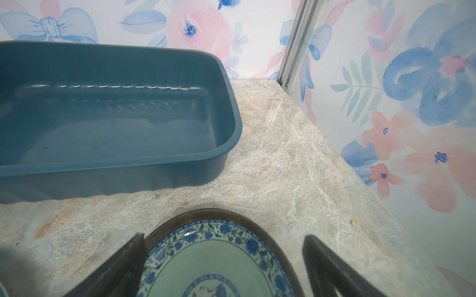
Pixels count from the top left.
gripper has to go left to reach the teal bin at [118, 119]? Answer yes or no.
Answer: yes
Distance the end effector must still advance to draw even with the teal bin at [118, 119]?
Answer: Around 19.5cm to go.
